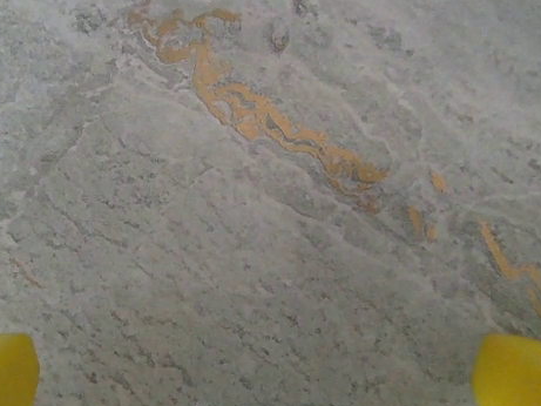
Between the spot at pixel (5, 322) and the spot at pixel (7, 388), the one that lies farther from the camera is the spot at pixel (5, 322).
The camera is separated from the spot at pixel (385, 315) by 4 in.
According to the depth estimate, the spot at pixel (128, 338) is 4 in from the camera.
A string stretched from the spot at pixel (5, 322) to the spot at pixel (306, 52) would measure 4 in.
